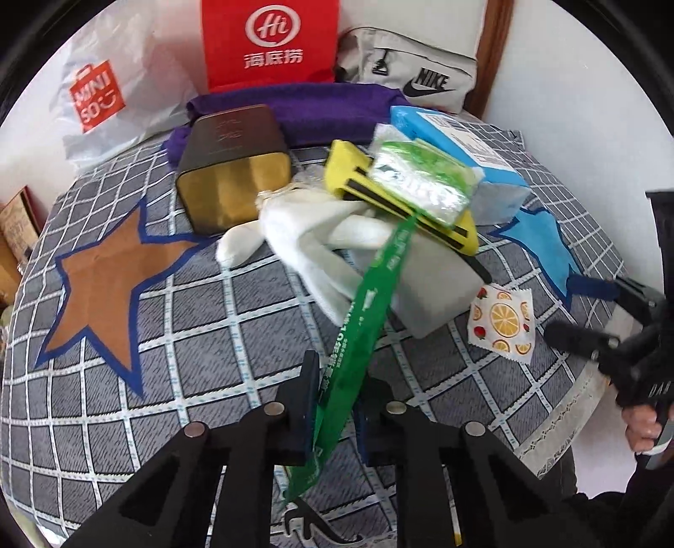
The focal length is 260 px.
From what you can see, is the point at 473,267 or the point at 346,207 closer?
the point at 346,207

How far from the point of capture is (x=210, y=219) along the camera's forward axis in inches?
6.70

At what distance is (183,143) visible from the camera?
0.20 metres

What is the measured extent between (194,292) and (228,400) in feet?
0.24

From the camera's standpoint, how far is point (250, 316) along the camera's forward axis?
14.6cm

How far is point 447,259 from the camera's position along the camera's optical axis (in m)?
0.14

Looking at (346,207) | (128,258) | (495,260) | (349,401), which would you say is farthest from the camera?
(495,260)

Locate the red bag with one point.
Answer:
[270, 42]

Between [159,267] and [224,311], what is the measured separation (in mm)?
72

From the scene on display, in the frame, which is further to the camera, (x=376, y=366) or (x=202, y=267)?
(x=202, y=267)

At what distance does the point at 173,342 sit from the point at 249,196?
0.357ft

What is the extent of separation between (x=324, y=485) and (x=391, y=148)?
0.563 ft

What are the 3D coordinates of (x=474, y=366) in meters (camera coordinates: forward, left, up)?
(0.144, -0.091, -0.047)

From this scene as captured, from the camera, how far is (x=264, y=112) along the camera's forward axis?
0.609 ft

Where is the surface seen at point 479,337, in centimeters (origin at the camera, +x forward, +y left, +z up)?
(15.1, -9.7, -2.9)

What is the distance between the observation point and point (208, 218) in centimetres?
16.8

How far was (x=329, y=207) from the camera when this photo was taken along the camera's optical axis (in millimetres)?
133

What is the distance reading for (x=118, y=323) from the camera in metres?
0.13
